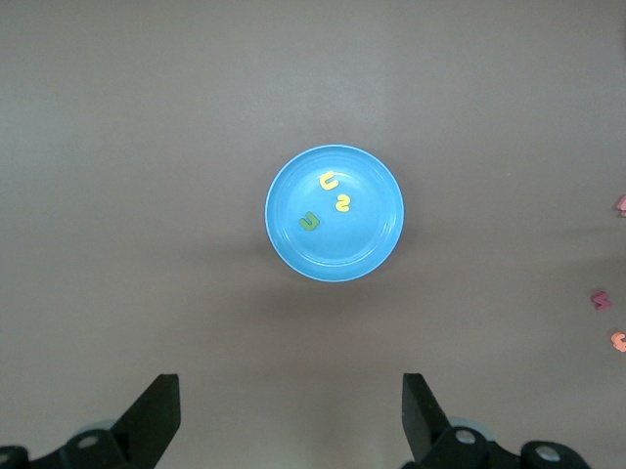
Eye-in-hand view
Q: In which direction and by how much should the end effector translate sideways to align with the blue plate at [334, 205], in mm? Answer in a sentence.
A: The left-right offset of the blue plate at [334, 205] with respect to the end effector is 36 millimetres to the right.
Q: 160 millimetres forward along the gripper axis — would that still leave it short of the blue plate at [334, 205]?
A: Yes.
